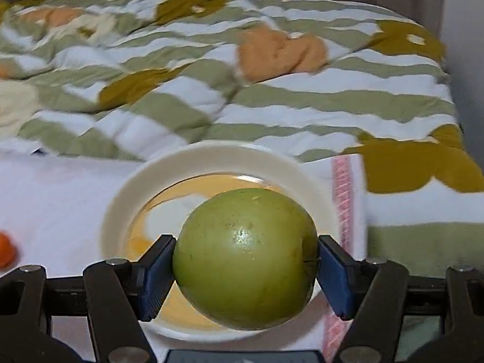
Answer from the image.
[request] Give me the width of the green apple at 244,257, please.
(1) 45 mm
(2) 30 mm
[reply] 1
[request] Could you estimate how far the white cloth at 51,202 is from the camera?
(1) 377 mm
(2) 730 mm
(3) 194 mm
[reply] 1
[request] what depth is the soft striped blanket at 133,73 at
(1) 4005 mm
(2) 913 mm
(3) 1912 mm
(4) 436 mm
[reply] 2
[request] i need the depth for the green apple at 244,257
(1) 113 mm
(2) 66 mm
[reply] 1
